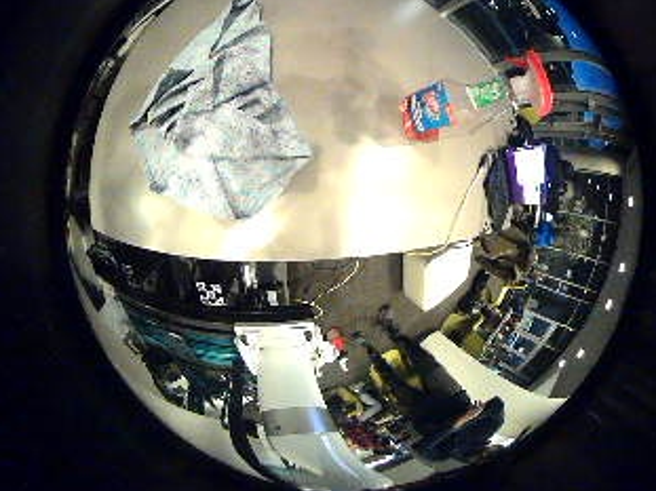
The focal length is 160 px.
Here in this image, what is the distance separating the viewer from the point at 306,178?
0.237 m

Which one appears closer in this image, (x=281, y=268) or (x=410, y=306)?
(x=281, y=268)

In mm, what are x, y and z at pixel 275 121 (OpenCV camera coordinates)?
(-88, -179, 188)

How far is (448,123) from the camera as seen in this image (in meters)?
0.149

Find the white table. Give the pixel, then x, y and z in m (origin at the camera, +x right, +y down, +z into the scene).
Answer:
(353, 205), at (0.044, -0.070, 0.272)

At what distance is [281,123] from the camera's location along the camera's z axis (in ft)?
0.628

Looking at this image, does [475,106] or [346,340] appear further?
[346,340]

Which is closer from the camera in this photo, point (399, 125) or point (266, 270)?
point (399, 125)

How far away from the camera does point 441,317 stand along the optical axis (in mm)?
1928

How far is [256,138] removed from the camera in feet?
0.557

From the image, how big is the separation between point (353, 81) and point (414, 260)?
1.144 meters

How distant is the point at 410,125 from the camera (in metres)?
0.217

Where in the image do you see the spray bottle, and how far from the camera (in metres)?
(467, 97), 0.099 metres

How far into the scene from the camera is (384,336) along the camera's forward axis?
5.315ft

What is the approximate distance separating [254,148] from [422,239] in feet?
1.279

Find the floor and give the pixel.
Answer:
(365, 293)

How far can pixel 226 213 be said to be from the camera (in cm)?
21.1

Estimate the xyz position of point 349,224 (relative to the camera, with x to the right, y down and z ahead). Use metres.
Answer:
(0.037, -0.037, 0.283)

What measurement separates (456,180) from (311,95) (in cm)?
42.1

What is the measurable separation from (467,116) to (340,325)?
152.2 centimetres

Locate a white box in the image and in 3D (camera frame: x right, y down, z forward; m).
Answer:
(437, 275), at (0.793, 0.260, 1.028)
